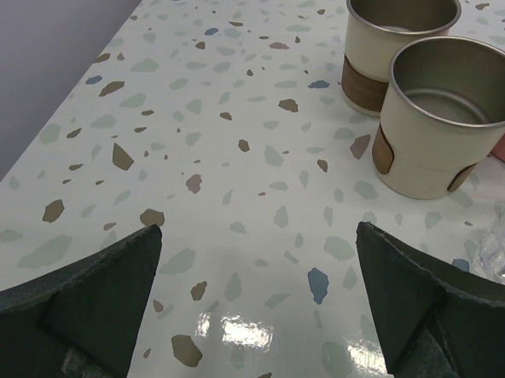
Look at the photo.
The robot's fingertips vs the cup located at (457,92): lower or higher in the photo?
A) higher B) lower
B
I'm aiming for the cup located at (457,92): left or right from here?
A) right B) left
A
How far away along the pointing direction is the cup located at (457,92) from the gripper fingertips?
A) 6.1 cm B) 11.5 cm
B
